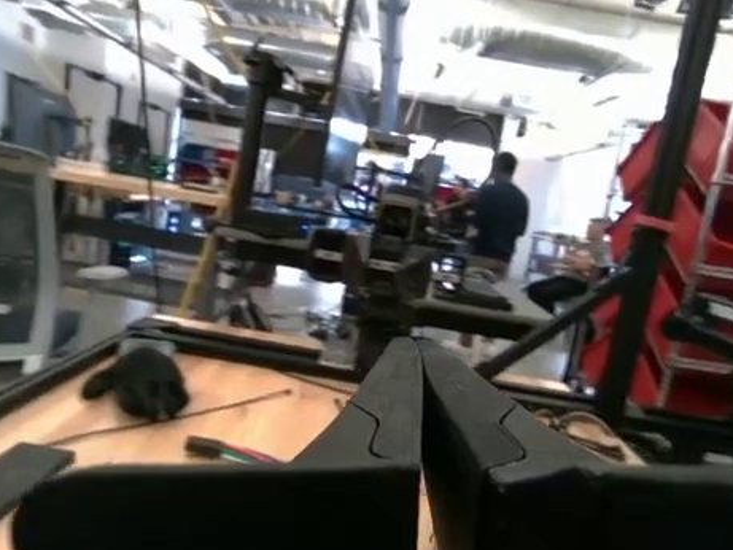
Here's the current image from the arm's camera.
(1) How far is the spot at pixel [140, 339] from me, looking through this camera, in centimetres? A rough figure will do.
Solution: 77 cm
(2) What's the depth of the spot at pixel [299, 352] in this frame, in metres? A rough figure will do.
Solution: 0.83 m
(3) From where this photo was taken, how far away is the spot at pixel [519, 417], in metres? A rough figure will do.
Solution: 0.07 m
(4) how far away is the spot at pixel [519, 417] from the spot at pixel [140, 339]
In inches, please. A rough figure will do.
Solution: 31 in
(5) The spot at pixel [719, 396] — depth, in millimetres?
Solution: 2197 mm
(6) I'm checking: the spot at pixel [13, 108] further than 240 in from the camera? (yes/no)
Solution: No
